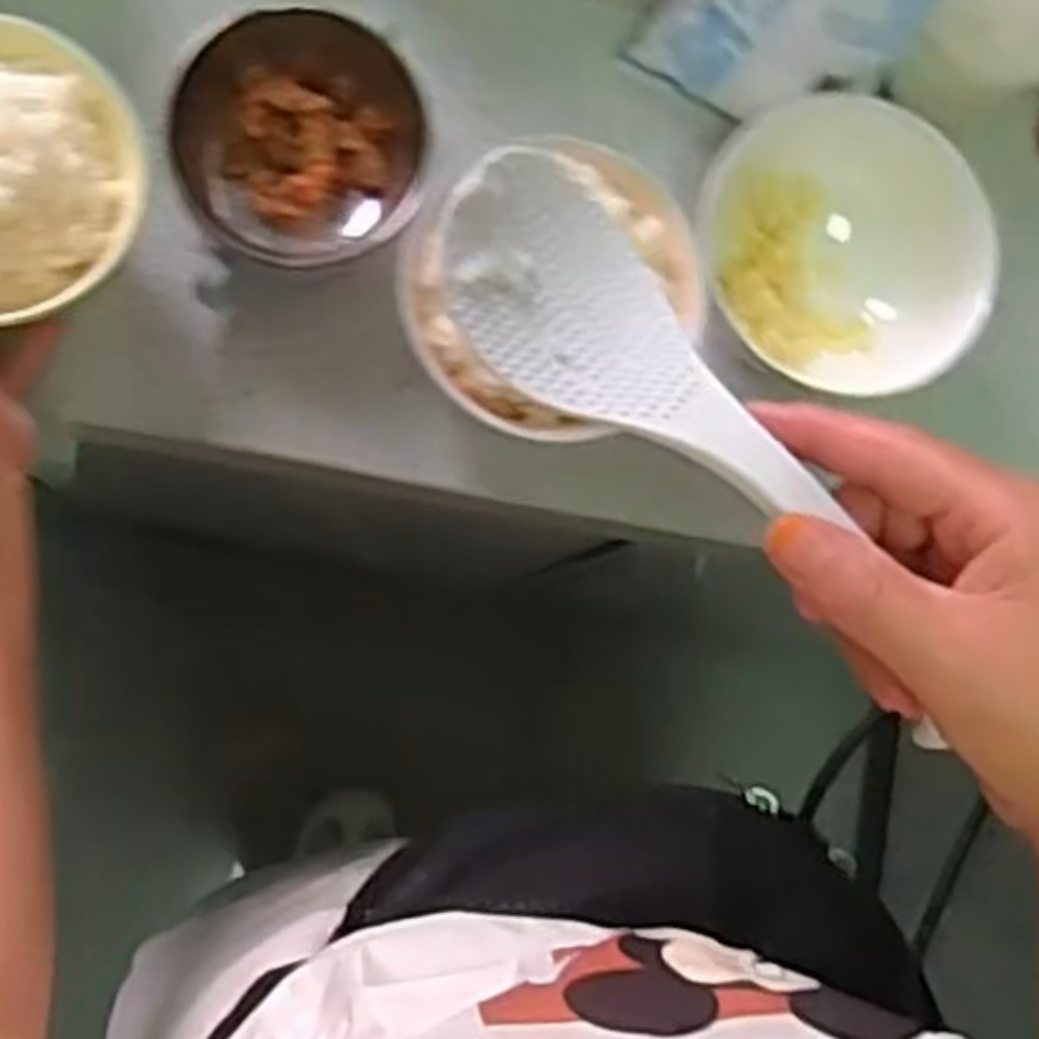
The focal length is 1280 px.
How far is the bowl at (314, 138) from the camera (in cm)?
54.9
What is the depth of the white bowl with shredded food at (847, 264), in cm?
56.6
